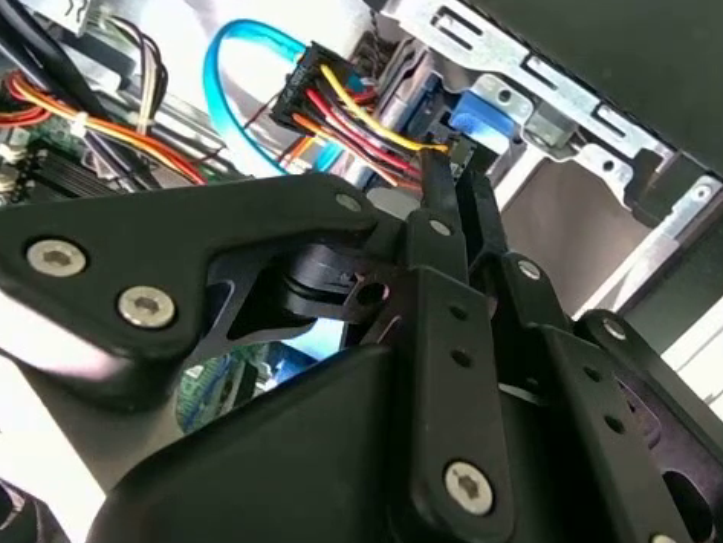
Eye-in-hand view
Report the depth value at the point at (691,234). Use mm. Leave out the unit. 158
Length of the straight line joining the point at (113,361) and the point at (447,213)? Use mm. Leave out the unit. 79
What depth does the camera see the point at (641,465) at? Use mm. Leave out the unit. 77
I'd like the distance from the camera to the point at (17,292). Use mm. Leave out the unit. 68
